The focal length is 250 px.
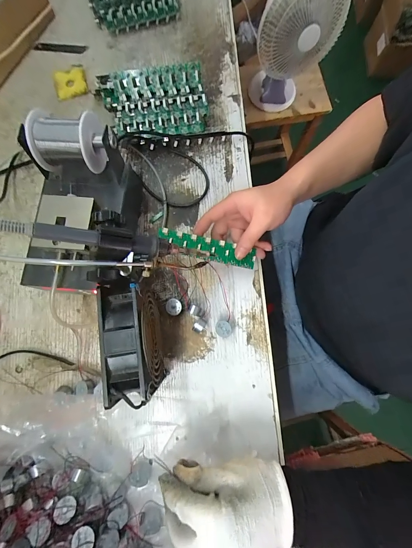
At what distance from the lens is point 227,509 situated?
0.213m

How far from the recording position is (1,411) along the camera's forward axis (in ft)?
1.101

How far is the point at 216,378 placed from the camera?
0.347 metres

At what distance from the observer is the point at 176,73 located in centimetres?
37.4

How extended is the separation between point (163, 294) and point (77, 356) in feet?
0.484

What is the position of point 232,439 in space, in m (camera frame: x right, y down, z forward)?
(0.035, 0.219, 0.327)

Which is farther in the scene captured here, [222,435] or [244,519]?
[222,435]

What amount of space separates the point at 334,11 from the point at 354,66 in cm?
90.2

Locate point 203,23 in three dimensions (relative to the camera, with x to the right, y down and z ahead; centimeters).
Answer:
(-0.4, -46.4, 45.8)

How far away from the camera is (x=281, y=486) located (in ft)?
0.776

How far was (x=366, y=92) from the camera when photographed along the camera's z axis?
1211mm

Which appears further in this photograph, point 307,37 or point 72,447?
point 307,37

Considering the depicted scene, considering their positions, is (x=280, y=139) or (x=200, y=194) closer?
(x=200, y=194)

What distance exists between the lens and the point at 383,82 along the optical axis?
3.867 feet

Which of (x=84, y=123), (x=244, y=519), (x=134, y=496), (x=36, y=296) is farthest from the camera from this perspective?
(x=36, y=296)

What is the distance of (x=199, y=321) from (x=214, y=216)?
0.476 feet

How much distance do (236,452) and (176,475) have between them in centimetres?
10.3

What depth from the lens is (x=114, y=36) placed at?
45.2 centimetres

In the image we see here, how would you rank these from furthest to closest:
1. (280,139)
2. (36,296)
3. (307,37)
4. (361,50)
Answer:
(361,50), (280,139), (307,37), (36,296)

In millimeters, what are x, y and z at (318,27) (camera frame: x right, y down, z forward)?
(245, -540, 542)

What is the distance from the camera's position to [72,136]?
0.286 meters

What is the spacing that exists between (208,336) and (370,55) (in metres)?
1.495

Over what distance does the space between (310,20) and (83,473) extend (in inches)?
35.78
